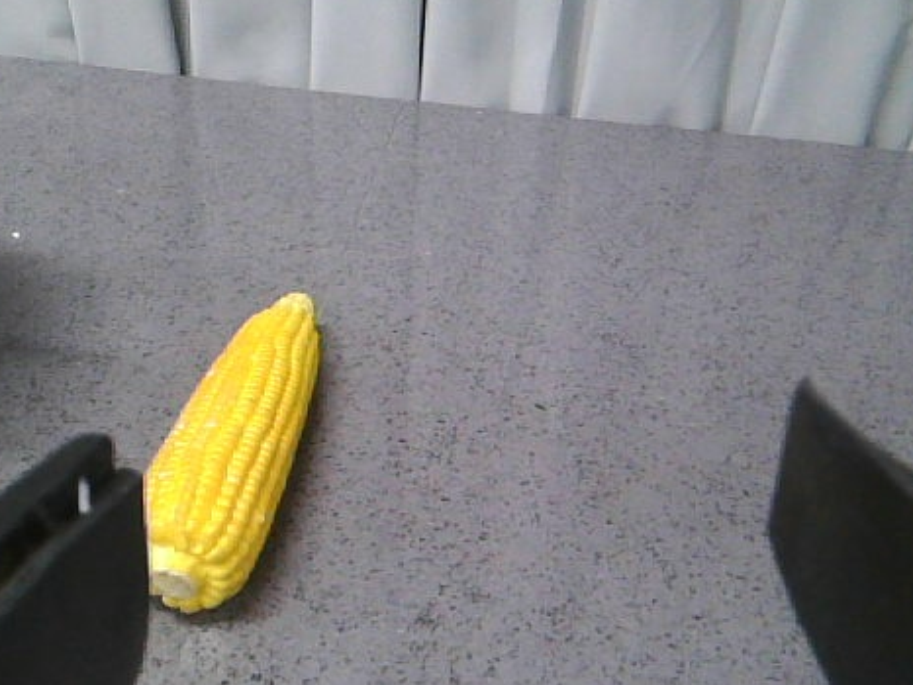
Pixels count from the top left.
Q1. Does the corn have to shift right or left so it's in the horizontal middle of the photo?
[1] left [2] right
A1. [2]

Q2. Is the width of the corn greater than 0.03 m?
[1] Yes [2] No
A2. [1]

